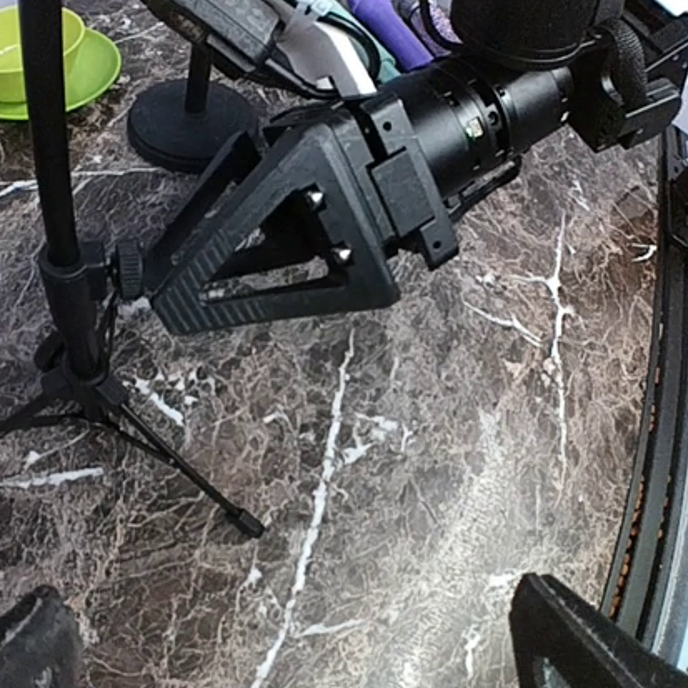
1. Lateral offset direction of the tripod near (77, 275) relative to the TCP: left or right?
left
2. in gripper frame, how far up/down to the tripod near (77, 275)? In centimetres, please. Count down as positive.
-2.5
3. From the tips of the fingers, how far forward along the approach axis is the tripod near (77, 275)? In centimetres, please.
11.0
